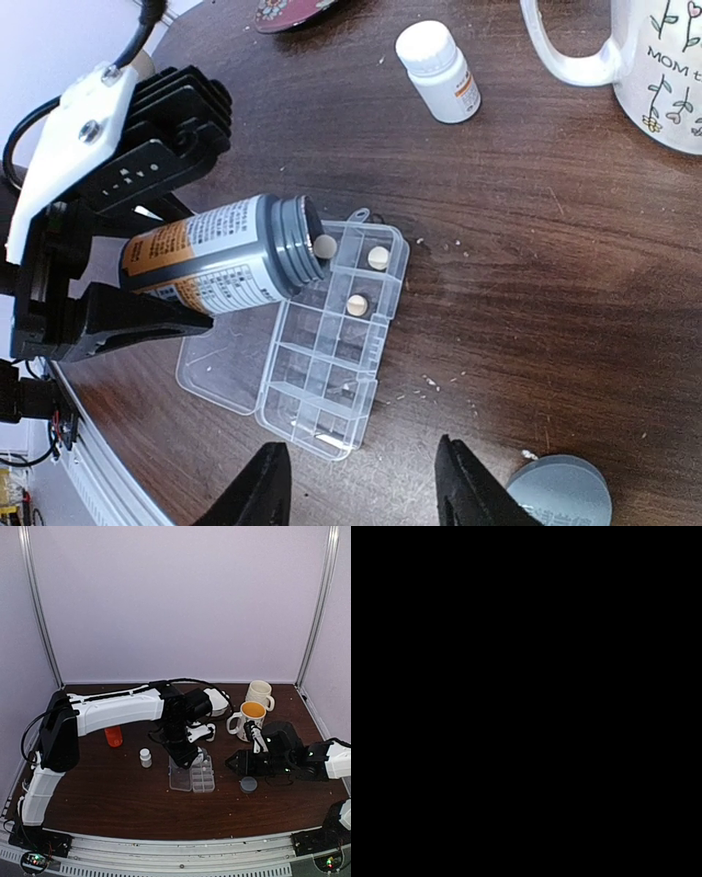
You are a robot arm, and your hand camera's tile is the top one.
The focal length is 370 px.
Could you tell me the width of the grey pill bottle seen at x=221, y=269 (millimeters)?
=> 48 mm
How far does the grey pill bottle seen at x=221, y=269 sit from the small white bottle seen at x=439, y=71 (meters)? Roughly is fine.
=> 0.14 m
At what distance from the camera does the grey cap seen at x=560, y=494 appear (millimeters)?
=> 115 mm
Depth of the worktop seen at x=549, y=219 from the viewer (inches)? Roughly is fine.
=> 7 in
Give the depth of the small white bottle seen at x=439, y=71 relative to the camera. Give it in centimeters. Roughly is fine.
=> 17 cm
